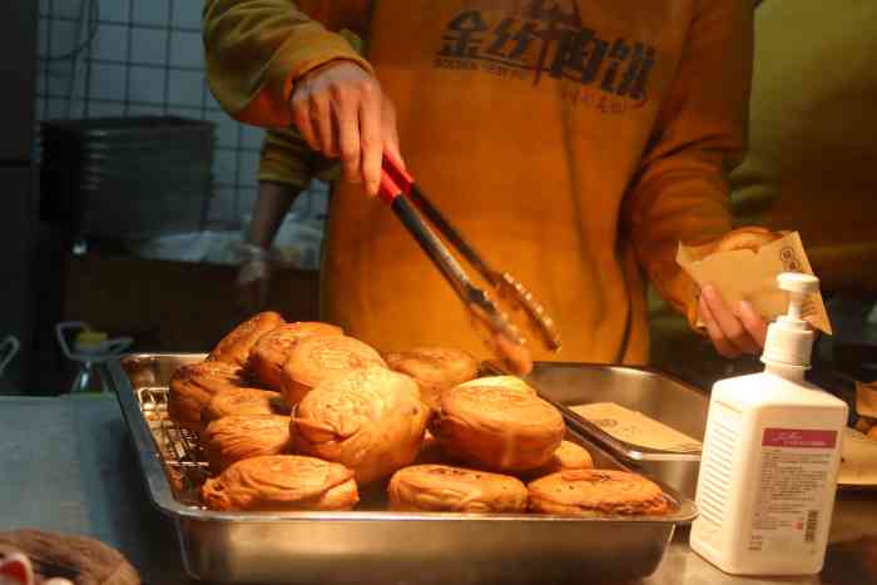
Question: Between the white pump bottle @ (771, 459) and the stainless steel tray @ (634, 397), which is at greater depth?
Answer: the stainless steel tray

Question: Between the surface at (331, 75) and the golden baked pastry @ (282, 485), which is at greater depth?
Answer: the surface at (331, 75)

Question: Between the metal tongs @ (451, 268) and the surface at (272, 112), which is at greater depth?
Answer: the surface at (272, 112)

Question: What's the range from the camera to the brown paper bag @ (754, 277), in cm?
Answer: 156.5 centimetres

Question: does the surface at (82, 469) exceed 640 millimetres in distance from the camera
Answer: yes

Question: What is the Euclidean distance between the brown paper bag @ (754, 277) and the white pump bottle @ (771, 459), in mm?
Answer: 305 millimetres

